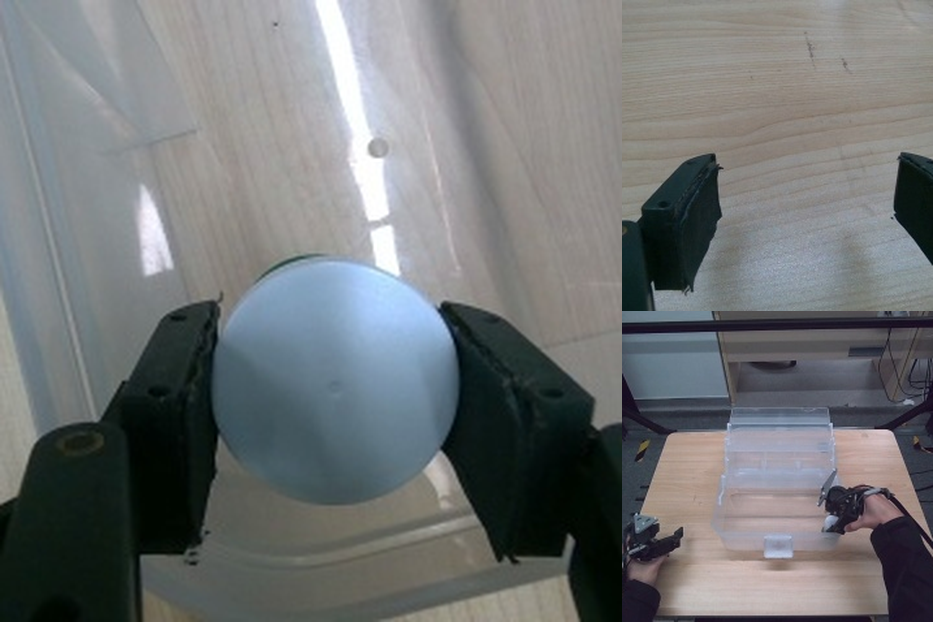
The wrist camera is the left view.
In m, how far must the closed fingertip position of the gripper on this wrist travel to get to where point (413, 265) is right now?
0.07

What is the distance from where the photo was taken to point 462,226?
0.578 feet

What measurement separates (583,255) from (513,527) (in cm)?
12.7

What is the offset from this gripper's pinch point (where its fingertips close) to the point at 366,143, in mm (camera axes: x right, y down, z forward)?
(14, -57, 60)

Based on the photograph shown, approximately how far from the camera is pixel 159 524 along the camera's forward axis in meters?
0.07

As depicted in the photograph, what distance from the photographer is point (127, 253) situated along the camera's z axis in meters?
0.17

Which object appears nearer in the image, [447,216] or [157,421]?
[157,421]

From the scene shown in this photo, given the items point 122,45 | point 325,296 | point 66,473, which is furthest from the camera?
point 122,45

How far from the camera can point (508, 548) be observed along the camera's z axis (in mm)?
77

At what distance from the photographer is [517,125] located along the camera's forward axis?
176 millimetres

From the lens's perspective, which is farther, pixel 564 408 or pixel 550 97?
pixel 550 97

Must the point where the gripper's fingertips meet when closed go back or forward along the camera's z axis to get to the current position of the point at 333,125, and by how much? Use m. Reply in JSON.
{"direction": "forward", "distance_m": 0.059}

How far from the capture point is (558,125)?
6.95 inches

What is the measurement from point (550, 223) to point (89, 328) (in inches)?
5.76

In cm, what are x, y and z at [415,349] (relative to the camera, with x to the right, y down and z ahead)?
(1.6, 0.6, 8.9)

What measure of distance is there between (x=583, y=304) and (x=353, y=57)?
0.342 ft

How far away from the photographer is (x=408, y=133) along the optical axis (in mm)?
174

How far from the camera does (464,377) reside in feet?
0.30

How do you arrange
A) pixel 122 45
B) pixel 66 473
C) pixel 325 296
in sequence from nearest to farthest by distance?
pixel 66 473
pixel 325 296
pixel 122 45

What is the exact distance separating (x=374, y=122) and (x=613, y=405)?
116 millimetres

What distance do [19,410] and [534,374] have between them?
15.5 cm

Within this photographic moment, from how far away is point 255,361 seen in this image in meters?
0.09

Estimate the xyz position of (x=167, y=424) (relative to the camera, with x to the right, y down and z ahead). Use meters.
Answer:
(-0.019, 0.015, 0.072)

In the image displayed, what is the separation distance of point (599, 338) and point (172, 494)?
0.15 meters

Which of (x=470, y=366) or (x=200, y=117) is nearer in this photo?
(x=470, y=366)

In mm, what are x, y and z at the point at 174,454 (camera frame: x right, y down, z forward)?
(-18, 19, 73)

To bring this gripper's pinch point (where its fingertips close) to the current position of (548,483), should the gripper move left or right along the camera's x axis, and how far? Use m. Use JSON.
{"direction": "right", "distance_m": 0.028}
